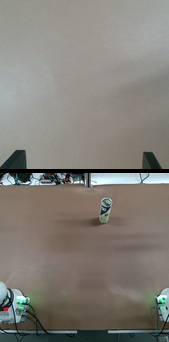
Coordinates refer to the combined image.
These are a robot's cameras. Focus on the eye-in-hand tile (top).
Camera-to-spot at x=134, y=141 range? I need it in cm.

58.5

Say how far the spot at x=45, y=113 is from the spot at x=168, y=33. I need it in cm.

43.1

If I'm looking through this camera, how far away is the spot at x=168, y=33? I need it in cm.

57.6

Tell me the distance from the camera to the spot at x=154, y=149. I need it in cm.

58.8

